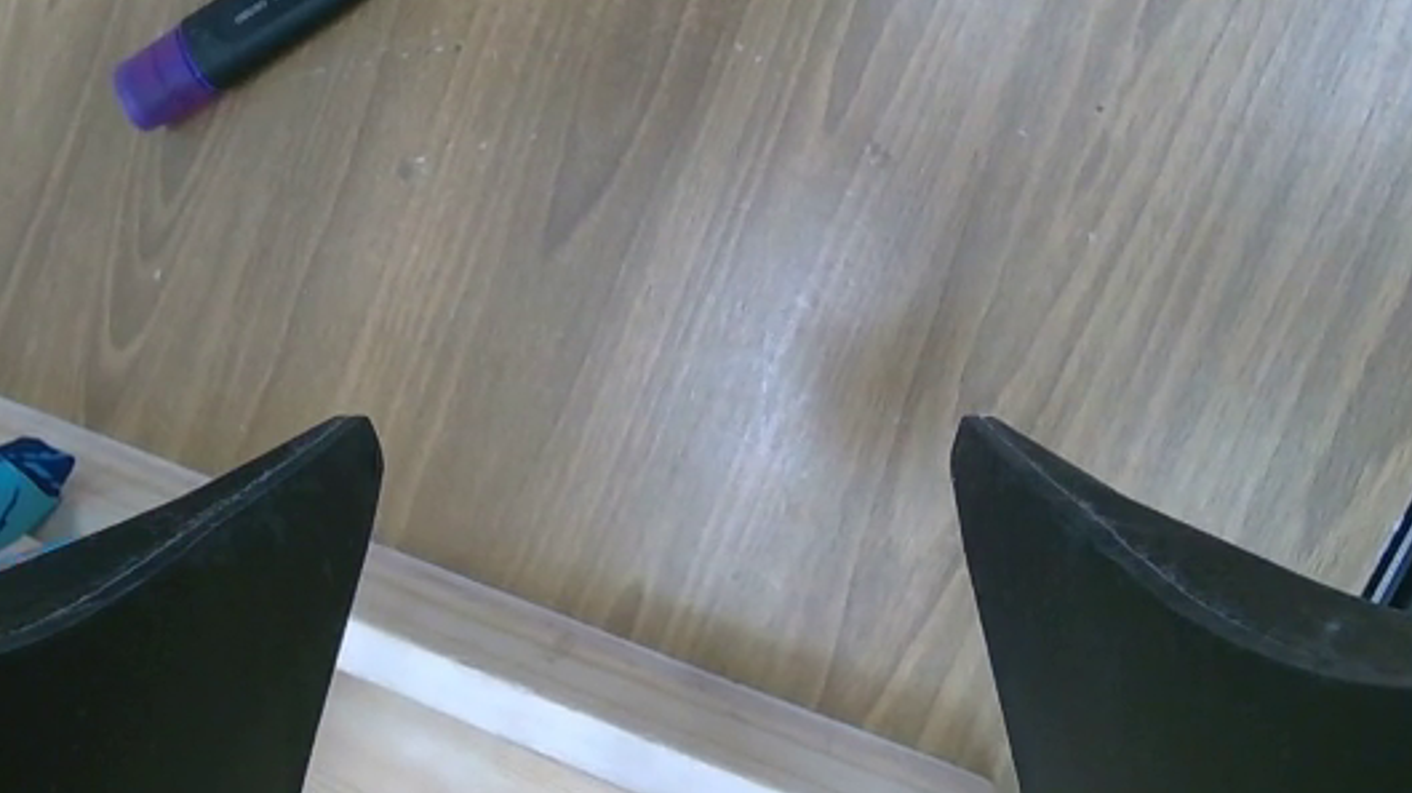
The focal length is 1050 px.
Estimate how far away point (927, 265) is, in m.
0.299
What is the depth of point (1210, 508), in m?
0.281
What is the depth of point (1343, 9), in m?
0.268
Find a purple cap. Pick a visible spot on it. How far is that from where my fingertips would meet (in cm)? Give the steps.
Where the fingertips would meet: at (661, 441), depth ≈ 14.9 cm
Purple cap: at (161, 89), depth ≈ 35.2 cm
Ahead = object depth − fingertip depth = 35.2 − 14.9 = 20.3 cm
Right of the fingertips ≈ -17.9 cm
Down from the fingertips ≈ -9.3 cm
Total distance = √(ahead² + right² + down²) = √(20.3² + (-17.9)² + (-9.3)²) = 28.6 cm
